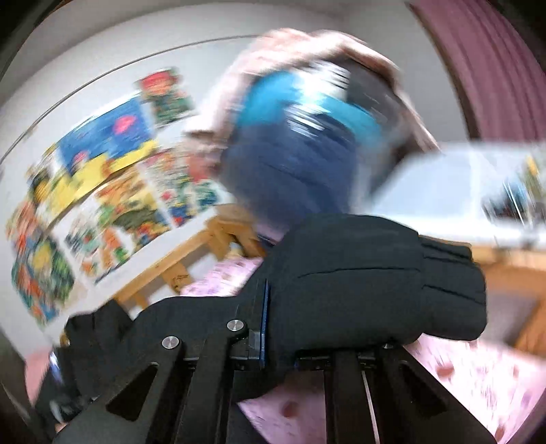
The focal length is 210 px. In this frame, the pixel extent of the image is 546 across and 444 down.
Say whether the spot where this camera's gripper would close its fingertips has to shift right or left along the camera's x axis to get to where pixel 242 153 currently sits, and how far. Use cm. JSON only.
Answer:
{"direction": "left", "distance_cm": 4.5}

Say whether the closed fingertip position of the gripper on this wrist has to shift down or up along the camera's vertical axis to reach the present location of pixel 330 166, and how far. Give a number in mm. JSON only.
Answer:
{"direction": "up", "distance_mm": 110}

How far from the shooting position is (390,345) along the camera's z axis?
2.47 inches

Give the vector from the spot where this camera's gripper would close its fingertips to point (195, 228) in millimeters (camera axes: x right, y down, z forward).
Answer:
(-371, -48, 806)

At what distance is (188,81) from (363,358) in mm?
1189

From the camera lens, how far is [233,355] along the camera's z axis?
64mm

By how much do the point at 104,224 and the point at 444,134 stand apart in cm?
167.9

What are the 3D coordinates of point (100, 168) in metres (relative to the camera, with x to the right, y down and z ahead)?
(-0.787, -0.284, 0.679)

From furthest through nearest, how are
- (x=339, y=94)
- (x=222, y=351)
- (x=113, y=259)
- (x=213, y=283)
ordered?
(x=113, y=259), (x=213, y=283), (x=339, y=94), (x=222, y=351)

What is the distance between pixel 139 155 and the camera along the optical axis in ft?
2.518

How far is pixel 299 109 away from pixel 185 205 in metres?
0.815

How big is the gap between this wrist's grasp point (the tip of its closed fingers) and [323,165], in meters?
0.157

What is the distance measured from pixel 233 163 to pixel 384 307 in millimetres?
262

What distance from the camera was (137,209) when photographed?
0.796 meters

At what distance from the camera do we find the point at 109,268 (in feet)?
2.446

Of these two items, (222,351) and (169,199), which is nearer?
(222,351)

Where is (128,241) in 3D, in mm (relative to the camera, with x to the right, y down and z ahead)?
(-664, 47, 787)

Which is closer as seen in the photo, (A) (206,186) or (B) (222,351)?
(B) (222,351)

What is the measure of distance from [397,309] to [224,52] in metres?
1.337

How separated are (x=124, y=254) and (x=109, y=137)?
1.826ft

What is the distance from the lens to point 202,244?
925mm

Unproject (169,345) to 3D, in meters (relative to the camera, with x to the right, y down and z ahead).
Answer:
(-0.040, 0.043, 0.063)

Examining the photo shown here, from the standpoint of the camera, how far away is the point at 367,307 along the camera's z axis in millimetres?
70

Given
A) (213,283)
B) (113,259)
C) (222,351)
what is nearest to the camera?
(222,351)

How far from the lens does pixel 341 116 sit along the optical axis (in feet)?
0.715

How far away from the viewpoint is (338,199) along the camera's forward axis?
240 millimetres

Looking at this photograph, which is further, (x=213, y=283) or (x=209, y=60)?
(x=209, y=60)
